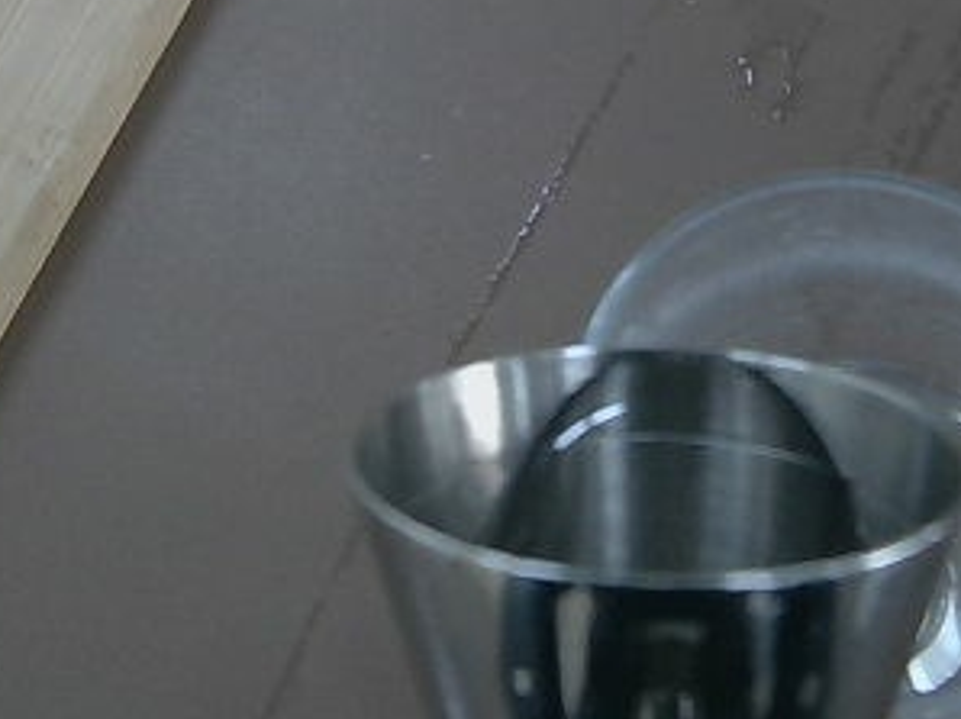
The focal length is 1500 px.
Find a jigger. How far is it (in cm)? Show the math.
Position in the image: (630, 669)
Endpoints: (407, 638), (914, 638)
Apparent span = 914 - 407 = 507 px
True span ≈ 5.1 cm
Distance from the camera = focal length * true span / apparent span = 1500 * 5.1 / 507 = 15.1 cm
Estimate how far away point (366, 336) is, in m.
0.396
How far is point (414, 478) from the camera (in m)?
0.171
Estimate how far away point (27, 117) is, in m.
0.428
